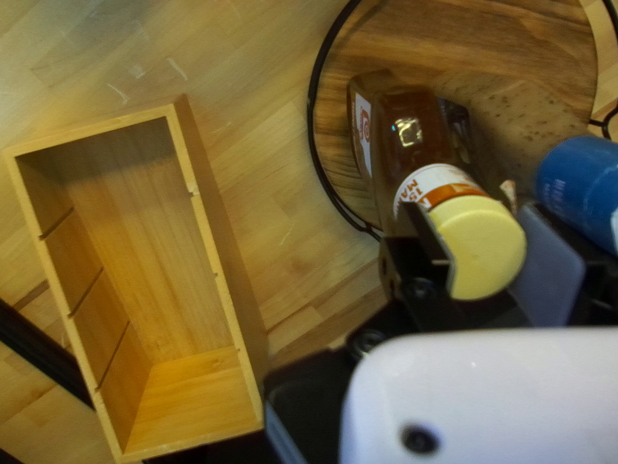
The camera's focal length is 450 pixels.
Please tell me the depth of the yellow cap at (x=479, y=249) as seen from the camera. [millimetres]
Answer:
Approx. 154 mm
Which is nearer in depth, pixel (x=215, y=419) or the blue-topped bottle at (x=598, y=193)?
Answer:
The blue-topped bottle at (x=598, y=193)
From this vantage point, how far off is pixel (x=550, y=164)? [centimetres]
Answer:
Approx. 20.9 cm
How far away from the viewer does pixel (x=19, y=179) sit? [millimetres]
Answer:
Approx. 314 mm
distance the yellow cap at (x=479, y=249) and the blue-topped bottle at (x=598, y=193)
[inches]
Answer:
Approx. 2.6 in
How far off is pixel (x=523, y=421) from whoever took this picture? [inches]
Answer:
Approx. 2.8 in
